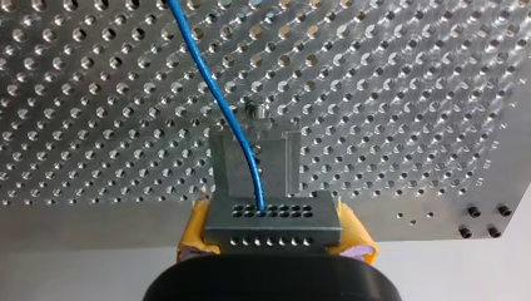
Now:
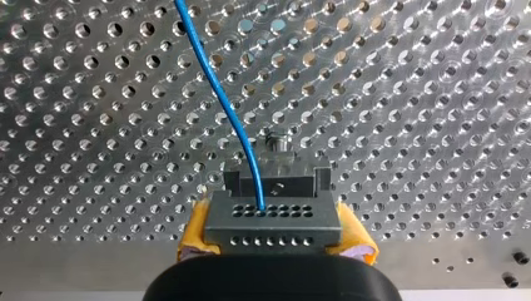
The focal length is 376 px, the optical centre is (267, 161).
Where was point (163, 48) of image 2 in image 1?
[148, 21]
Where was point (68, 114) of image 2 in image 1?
[58, 84]
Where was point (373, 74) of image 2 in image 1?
[343, 47]
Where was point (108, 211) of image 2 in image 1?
[99, 175]
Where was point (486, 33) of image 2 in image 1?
[444, 9]
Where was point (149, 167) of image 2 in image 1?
[137, 133]
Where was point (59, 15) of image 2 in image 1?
out of view
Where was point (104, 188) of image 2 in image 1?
[95, 154]
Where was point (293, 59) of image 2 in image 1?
[270, 32]
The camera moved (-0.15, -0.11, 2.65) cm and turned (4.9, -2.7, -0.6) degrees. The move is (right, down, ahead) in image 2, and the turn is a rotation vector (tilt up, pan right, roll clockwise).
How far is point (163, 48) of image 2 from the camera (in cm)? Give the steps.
Same point in image 1: (148, 21)
Lens distortion: small
Corrected for the turn = (148, 21) rotated by (-4.9, 2.7, 0.6) degrees = (171, 57)
Parallax in y = 57 - 48 = 9 px, too small to triangulate
Depth by eye: about 24.1 cm
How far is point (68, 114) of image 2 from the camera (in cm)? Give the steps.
Same point in image 1: (58, 84)
Lens distortion: small
Corrected for the turn = (58, 84) rotated by (-4.9, 2.7, 0.6) degrees = (84, 116)
Parallax in x = 84 - 68 = 16 px
Pixels from centre = 84 - 267 = -183 px
Depth = (focal length * move right - pixels from centre * move ahead) / parallax = (376 * (-0.15) - (-183) * 2.65) / 16 = (-56.4 - (-484.95)) / 16 = 428.55 / 16 = 26.8 cm
